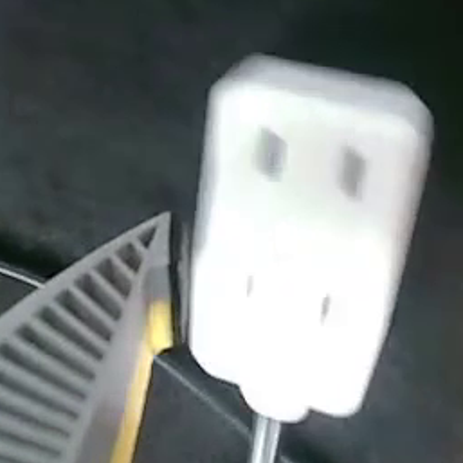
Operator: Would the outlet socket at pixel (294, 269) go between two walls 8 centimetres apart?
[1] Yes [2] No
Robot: [1]
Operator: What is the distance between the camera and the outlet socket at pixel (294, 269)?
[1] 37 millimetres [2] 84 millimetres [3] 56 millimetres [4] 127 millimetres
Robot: [4]
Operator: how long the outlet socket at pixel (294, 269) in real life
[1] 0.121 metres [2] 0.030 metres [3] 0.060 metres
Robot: [3]
